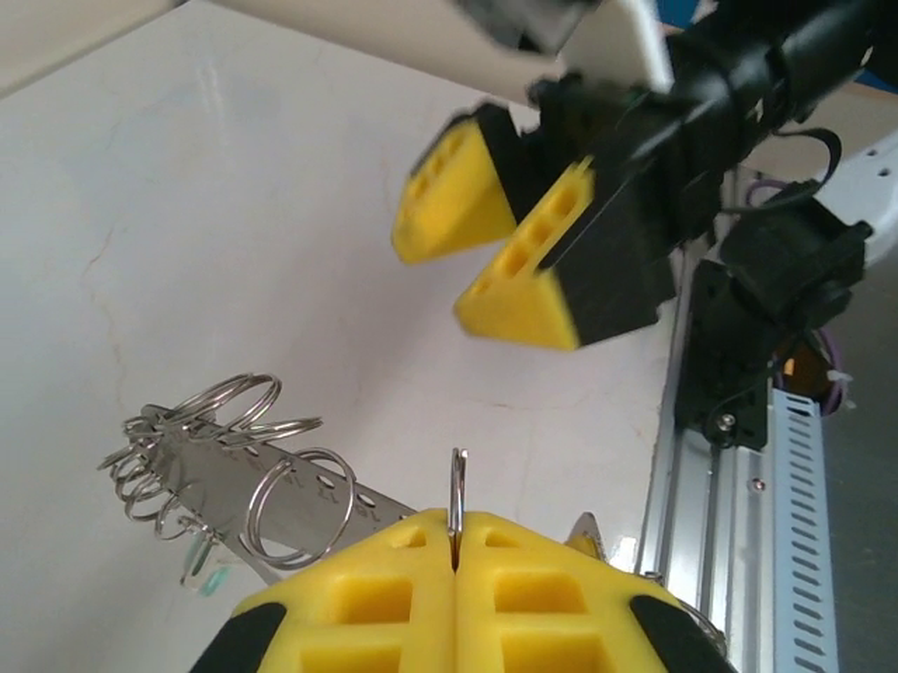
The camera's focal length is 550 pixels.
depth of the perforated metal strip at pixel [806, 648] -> ~33.9 centimeters.
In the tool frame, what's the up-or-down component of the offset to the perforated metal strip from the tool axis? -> Down by 25.0 centimeters.
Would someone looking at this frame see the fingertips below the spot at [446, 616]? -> No.
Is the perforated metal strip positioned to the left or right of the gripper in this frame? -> Right.
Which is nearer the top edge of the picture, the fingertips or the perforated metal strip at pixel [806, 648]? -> The fingertips.
